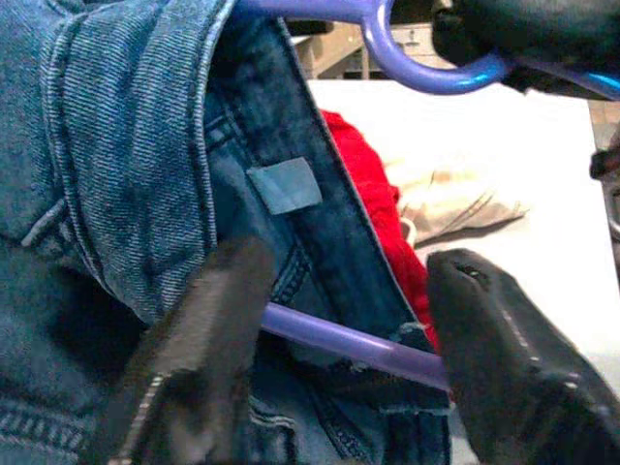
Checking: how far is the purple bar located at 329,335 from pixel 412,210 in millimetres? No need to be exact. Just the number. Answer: 216
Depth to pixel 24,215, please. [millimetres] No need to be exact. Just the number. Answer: 111
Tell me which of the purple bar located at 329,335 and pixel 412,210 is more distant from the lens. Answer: pixel 412,210
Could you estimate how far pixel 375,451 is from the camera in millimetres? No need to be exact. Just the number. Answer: 179
